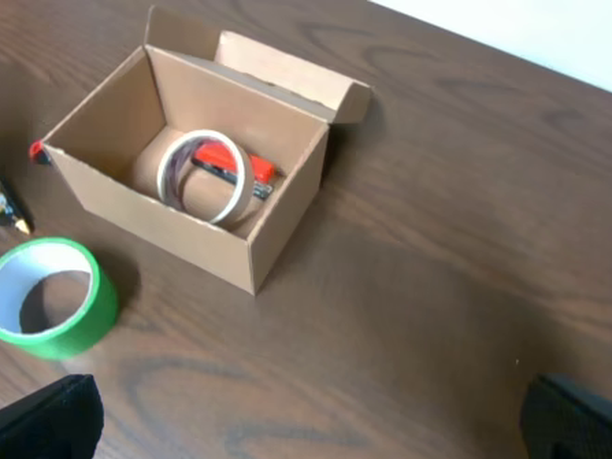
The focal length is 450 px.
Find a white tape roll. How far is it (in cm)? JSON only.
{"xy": [189, 143], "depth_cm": 41.5}
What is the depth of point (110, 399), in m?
0.353
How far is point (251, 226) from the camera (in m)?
0.433
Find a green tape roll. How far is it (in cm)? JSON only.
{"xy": [43, 258], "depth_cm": 37.3}
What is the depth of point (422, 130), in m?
0.511
